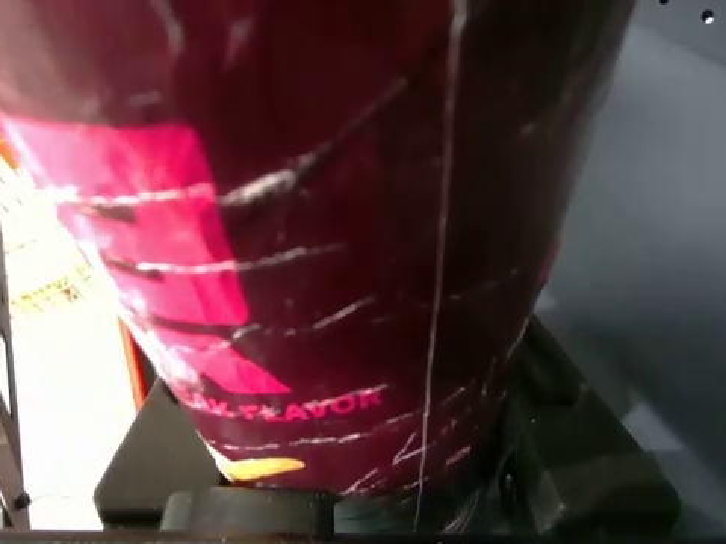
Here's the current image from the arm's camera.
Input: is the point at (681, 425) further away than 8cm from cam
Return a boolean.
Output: true
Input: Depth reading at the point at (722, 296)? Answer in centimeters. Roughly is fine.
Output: approximately 18cm
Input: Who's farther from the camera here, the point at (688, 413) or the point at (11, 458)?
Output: the point at (11, 458)
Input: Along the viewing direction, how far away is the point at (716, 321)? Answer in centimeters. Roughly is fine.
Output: approximately 17cm
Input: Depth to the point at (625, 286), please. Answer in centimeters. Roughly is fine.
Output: approximately 18cm
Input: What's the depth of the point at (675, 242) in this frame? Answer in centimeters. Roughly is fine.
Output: approximately 19cm
